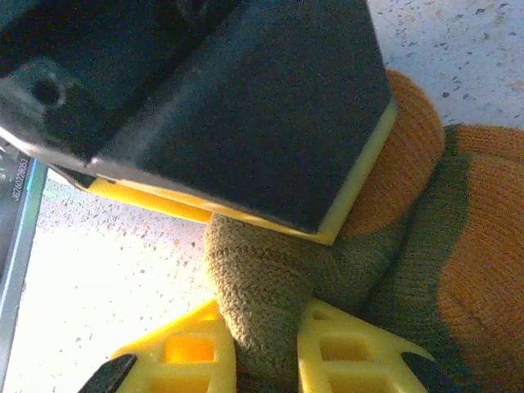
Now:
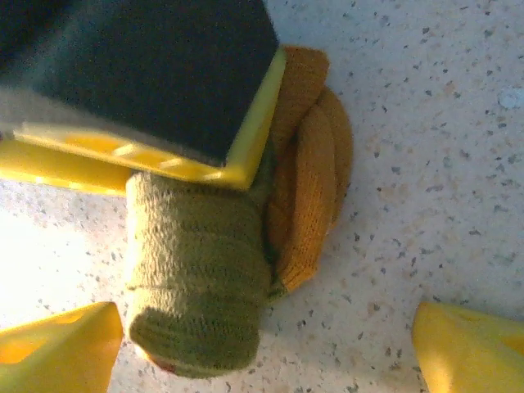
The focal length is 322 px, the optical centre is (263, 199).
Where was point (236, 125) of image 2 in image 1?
moved
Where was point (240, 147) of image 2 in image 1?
moved
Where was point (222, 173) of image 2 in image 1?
moved
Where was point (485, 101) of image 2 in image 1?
out of view
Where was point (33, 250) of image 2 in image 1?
[59, 326]
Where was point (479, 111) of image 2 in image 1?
out of view
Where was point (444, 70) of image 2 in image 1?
out of view
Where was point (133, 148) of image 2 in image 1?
moved
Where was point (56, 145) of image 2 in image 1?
moved
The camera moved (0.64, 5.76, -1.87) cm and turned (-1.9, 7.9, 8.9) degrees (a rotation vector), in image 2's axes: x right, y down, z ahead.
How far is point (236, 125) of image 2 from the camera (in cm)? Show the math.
In image 1: it moved, so can't triangulate
Estimated depth ≈ 6.7 cm
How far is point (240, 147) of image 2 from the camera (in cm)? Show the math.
In image 1: it moved, so can't triangulate
Estimated depth ≈ 6.8 cm
